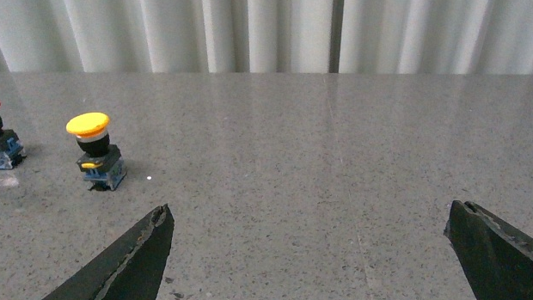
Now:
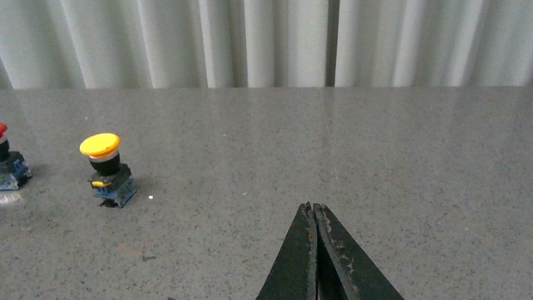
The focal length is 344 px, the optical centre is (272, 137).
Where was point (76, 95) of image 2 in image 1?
[73, 78]
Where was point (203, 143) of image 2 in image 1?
[203, 126]
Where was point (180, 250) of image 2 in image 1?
[179, 230]
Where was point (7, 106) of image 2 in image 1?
[3, 88]
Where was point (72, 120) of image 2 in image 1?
[69, 102]
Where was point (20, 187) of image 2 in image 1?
[14, 167]
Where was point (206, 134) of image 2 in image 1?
[207, 117]
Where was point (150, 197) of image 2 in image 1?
[149, 177]
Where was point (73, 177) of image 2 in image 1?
[69, 157]
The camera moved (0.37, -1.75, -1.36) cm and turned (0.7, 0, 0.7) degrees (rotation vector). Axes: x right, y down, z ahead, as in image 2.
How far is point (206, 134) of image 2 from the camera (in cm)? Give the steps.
Same point in image 1: (207, 117)
Lens distortion: small
Without the rotation = (207, 117) rotated by (-0.7, 0, -0.7) degrees = (207, 122)
Parallax in y = 122 − 134 = -12 px
Pixels from centre = 122 − 137 = -15 px
Depth = (focal length × move down − pixels from centre × move ahead) / parallax = (344 × (-1.75) − (-15) × (-1.36)) / (-12) = (-602 − 20.4) / (-12) = -622.4 / (-12) = 51.9 cm
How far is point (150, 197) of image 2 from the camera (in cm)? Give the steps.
Same point in image 1: (149, 177)
Lens distortion: small
Without the rotation = (149, 177) rotated by (-0.7, 0, -0.7) degrees = (149, 183)
Parallax in y = 183 − 197 = -14 px
Pixels from centre = 183 − 137 = 46 px
Depth = (focal length × move down − pixels from centre × move ahead) / parallax = (344 × (-1.75) − 46 × (-1.36)) / (-14) = (-602 − (-62.56)) / (-14) = -539.44 / (-14) = 38.5 cm
